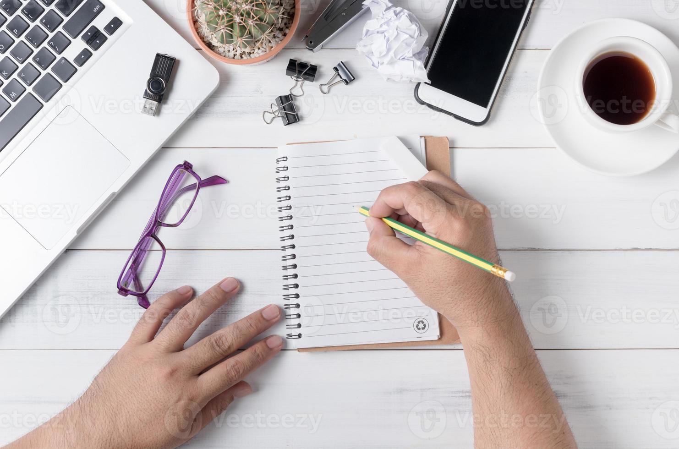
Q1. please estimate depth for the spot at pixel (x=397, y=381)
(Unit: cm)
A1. ~59.0 centimetres

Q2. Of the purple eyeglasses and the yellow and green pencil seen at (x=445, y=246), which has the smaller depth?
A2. the yellow and green pencil

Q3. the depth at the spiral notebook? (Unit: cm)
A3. ~58.8 centimetres

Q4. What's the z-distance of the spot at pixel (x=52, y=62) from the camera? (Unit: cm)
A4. ~56.5 centimetres

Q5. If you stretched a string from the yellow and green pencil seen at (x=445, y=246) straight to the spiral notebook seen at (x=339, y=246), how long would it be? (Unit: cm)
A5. ~12.4 centimetres

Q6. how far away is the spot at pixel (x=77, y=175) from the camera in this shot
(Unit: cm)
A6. ~56.8 centimetres

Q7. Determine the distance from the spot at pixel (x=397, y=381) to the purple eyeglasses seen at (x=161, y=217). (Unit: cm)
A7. ~29.9 centimetres

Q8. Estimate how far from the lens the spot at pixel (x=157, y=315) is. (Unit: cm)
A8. ~57.9 centimetres

